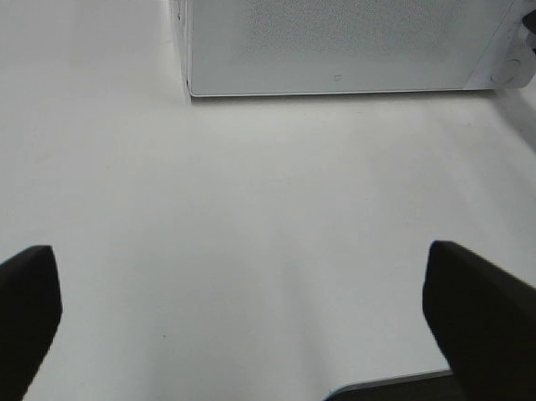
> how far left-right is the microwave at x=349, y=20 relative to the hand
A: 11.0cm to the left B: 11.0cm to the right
B: 11.0cm to the right
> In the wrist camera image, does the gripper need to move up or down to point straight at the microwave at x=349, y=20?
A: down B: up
B: up
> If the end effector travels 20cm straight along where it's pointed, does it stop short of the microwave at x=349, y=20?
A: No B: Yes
B: Yes
